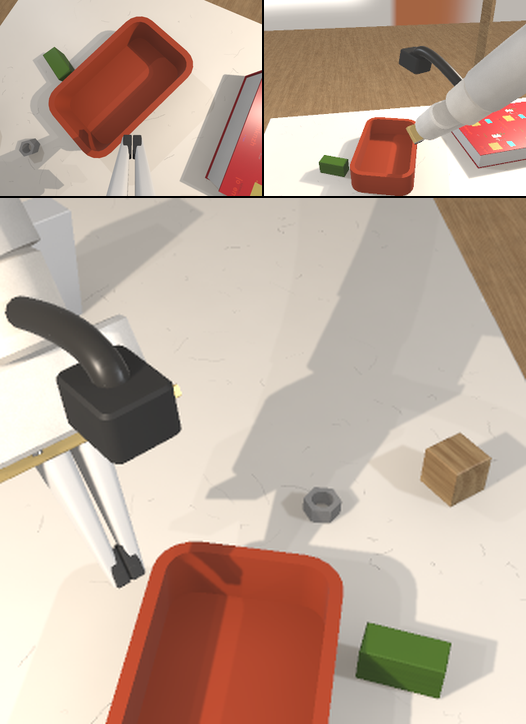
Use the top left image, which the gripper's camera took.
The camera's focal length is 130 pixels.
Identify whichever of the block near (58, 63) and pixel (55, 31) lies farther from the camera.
Pixel (55, 31).
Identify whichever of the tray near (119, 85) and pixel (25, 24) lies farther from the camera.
Pixel (25, 24).
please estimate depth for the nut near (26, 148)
17.3 centimetres.
